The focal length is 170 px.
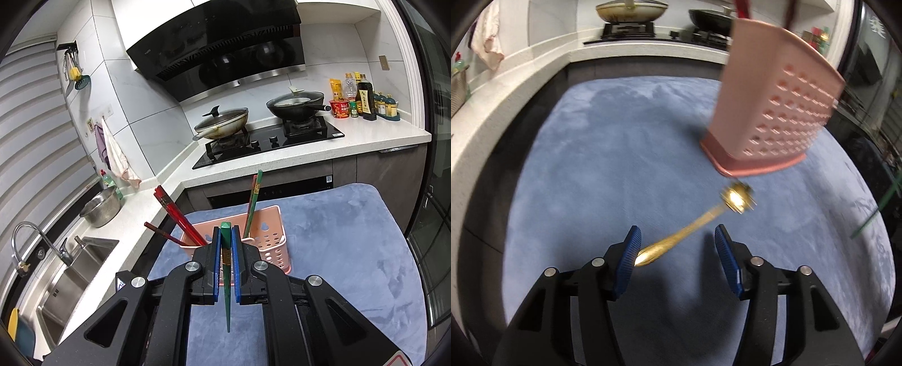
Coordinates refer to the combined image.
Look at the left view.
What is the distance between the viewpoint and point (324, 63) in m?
0.79

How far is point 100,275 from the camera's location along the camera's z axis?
408 mm

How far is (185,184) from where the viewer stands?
0.81m

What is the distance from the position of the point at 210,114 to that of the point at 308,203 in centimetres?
69.3

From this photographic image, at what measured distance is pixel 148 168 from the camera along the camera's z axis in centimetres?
82.5

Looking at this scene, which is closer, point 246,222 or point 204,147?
point 246,222

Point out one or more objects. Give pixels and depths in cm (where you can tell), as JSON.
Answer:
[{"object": "pink utensil holder", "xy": [272, 242]}, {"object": "green chopstick", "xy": [226, 296]}, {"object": "blue mat", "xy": [352, 254], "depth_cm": 28.7}]

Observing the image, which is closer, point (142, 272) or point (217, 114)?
point (142, 272)

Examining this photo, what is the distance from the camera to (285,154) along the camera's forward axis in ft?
2.19

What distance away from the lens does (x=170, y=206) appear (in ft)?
1.04

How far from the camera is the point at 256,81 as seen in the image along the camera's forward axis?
3.230 feet

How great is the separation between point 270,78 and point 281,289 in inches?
47.35

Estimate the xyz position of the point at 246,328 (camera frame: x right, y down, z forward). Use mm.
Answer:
(37, 264, 251)

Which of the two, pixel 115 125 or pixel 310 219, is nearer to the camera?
pixel 310 219

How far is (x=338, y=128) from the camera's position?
721 millimetres

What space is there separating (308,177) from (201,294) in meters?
0.71

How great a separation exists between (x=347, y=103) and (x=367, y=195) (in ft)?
2.42

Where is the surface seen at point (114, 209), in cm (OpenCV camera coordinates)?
(-57.0, 10.5, 75.5)
